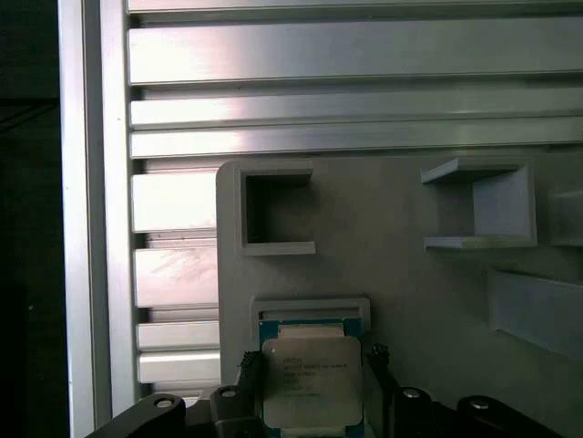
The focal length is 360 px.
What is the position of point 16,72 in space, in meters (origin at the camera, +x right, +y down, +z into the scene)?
(-0.801, -0.443, 1.046)

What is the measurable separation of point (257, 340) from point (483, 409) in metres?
0.101

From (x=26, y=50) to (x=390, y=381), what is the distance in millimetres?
1351

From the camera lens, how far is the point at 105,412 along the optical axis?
19.1 cm

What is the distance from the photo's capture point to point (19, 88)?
1044 millimetres

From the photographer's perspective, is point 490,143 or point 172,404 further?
point 490,143

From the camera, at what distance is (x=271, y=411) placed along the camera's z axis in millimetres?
153

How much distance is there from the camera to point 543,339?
15.3 cm

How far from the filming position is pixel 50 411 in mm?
1011

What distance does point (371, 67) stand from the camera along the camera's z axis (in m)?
0.196

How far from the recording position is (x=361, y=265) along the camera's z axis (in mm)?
188

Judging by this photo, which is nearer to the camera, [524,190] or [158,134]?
[524,190]

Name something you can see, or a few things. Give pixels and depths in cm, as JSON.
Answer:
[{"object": "grey fixture plate", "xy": [401, 275], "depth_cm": 18.8}, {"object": "cpu", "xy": [311, 378], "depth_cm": 15.3}]

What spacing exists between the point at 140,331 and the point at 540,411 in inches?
8.51

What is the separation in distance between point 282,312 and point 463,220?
0.105 meters

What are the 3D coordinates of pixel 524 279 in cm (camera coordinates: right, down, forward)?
(10.7, 2.6, 16.4)

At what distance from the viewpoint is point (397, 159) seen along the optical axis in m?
0.190

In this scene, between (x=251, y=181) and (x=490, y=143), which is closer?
(x=251, y=181)
